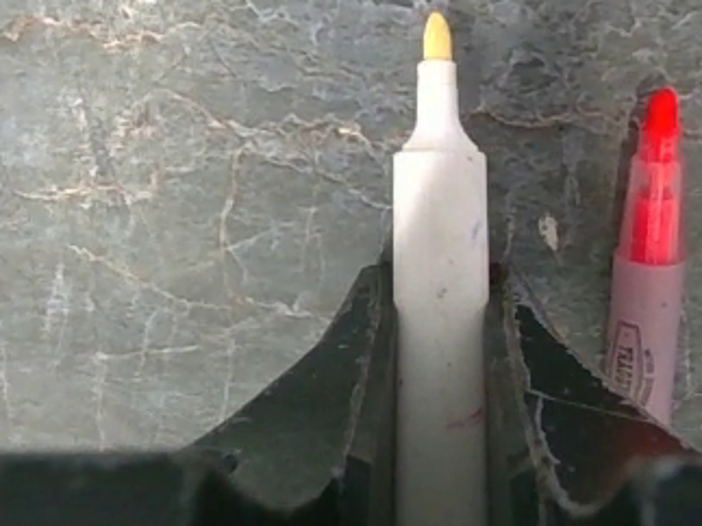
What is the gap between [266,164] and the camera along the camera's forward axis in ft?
0.491

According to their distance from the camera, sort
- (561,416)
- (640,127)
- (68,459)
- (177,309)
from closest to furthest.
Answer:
(68,459) < (561,416) < (640,127) < (177,309)

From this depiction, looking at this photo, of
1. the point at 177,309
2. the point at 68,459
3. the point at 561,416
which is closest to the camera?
the point at 68,459

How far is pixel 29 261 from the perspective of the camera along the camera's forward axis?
16.0 centimetres

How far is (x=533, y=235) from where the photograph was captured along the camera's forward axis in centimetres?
14.9

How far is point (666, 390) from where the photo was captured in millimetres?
147

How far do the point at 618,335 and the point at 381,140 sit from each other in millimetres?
48

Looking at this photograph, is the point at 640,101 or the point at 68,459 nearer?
the point at 68,459

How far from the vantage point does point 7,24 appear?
0.146 meters

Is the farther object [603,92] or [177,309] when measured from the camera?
[177,309]

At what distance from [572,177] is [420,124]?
0.030 meters

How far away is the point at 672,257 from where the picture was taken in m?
0.139

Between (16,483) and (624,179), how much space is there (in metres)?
0.123

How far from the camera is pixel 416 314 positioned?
12.3 centimetres

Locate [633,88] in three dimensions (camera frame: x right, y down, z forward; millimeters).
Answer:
(43, -27, 138)

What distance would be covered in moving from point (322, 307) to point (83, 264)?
0.130ft

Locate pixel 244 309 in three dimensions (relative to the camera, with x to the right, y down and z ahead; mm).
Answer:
(-17, 7, 159)

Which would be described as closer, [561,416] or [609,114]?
[561,416]

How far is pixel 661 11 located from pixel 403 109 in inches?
1.65

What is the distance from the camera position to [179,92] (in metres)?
0.147

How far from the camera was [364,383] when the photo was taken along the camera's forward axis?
97mm

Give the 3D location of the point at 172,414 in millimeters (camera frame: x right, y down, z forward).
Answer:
(-30, 25, 168)

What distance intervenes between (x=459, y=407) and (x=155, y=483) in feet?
0.285
